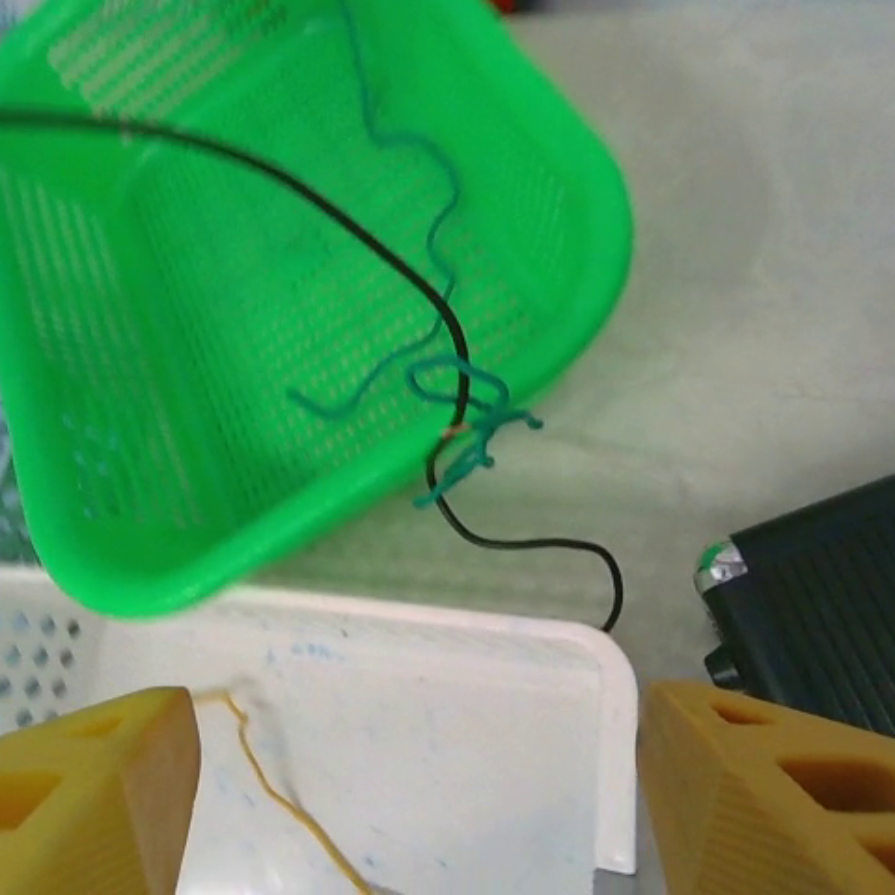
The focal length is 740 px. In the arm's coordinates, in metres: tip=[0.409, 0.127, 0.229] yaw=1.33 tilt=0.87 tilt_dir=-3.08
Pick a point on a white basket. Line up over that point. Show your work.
White basket: pixel (459, 744)
Where the gripper would land: (603, 725)
Gap right in the image: about -0.059 m
Gap up in the image: about -0.007 m
Image right, in the arm's axes = (cos(yaw), sin(yaw)) = (cos(1.33), sin(1.33)) = (0.238, 0.971)
Image up, in the arm's axes = (-sin(yaw), cos(yaw)) = (-0.971, 0.238)
Move = gap right * image right + gap up * image up = -0.059 * (0.238, 0.971) + (-0.007) * (-0.971, 0.238) = (-0.007, -0.059) m
Goal = tip + move = (0.409, 0.127) + (-0.007, -0.059) = (0.402, 0.068) m
Length of the move = sqrt((-0.007)^2 + (-0.059)^2) = 0.059 m
Lined up before the move (within 0.02 m)? 0.059 >= 0.02, so no
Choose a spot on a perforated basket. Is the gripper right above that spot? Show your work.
Perforated basket: pixel (165, 289)
Where the gripper would land: (603, 725)
Gap right in the image: about -0.233 m
Gap up in the image: about 0.249 m
Image right, in the arm's axes = (cos(yaw), sin(yaw)) = (cos(1.33), sin(1.33)) = (0.238, 0.971)
Image up, in the arm's axes = (-sin(yaw), cos(yaw)) = (-0.971, 0.238)
Move = gap right * image right + gap up * image up = -0.233 * (0.238, 0.971) + 0.249 * (-0.971, 0.238) = (-0.297, -0.167) m
Goal = tip + move = (0.409, 0.127) + (-0.297, -0.167) = (0.112, -0.040) m
Length of the move = sqrt((-0.297)^2 + (-0.167)^2) = 0.341 m
Lined up (within 0.02 m)? 0.341 >= 0.02, so no
